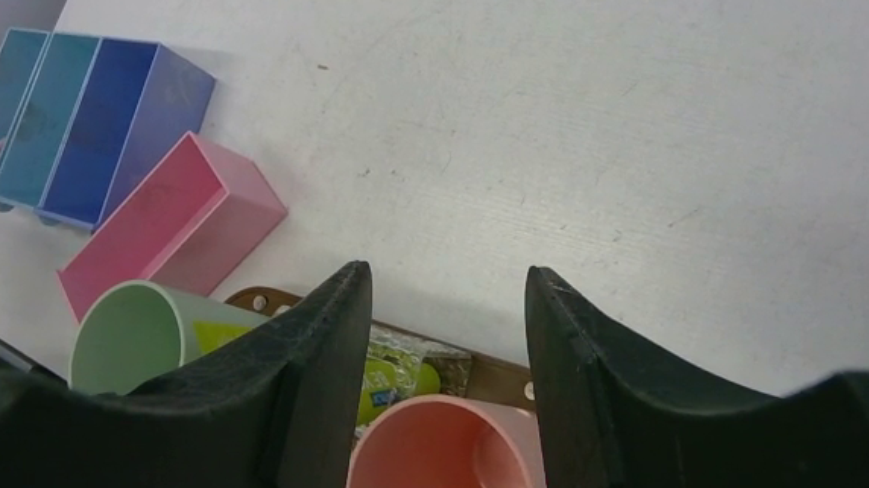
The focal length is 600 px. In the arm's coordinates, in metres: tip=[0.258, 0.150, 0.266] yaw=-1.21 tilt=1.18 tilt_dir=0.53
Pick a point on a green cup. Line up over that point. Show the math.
Green cup: at (145, 327)
Spot straight below the gripper: (602, 337)
Error right in the picture ≈ -0.269 m
Error up in the picture ≈ 0.004 m
Picture right, in the arm's axes = (cos(yaw), sin(yaw)) = (cos(-1.21), sin(-1.21)) = (0.353, -0.936)
Picture up, in the arm's axes = (-sin(yaw), cos(yaw)) = (0.936, 0.353)
Move = error right × picture right + error up × picture up = -0.269 × (0.353, -0.936) + 0.004 × (0.936, 0.353) = (-0.091, 0.253) m
Target = tip + move = (0.258, 0.150) + (-0.091, 0.253) = (0.167, 0.403) m
Distance to move = √((-0.091)² + 0.253²) = 0.269 m
Already lined up (within 0.02 m)? 0.269 ≥ 0.02, so no
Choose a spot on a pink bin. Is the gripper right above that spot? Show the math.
Pink bin: at (222, 204)
Spot straight below the gripper: (602, 337)
Error right in the picture ≈ -0.258 m
Error up in the picture ≈ 0.096 m
Picture right, in the arm's axes = (cos(yaw), sin(yaw)) = (cos(-1.21), sin(-1.21)) = (0.353, -0.936)
Picture up, in the arm's axes = (-sin(yaw), cos(yaw)) = (0.936, 0.353)
Move = error right × picture right + error up × picture up = -0.258 × (0.353, -0.936) + 0.096 × (0.936, 0.353) = (-0.001, 0.275) m
Target = tip + move = (0.258, 0.150) + (-0.001, 0.275) = (0.257, 0.425) m
Distance to move = √((-0.001)² + 0.275²) = 0.275 m
Lined up (within 0.02 m)? 0.275 ≥ 0.02, so no
